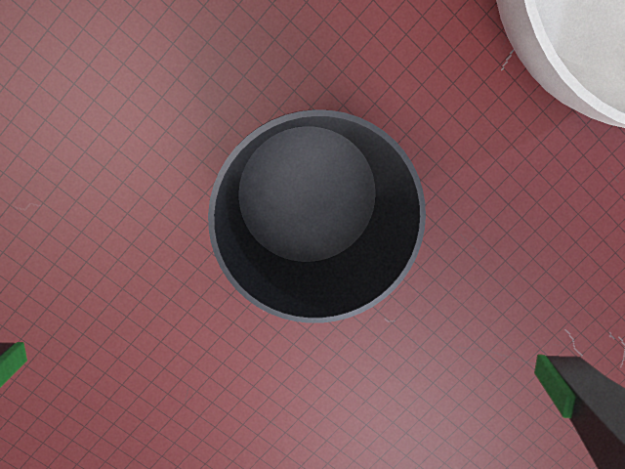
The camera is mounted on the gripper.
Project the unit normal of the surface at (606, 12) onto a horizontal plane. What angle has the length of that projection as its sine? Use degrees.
0°.

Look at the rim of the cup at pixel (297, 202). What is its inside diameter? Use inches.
3 inches.

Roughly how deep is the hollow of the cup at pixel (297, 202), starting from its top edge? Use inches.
2 inches.

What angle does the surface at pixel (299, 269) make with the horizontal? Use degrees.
77°.

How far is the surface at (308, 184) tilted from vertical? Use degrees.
90°.

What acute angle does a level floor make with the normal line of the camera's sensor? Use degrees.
75°.

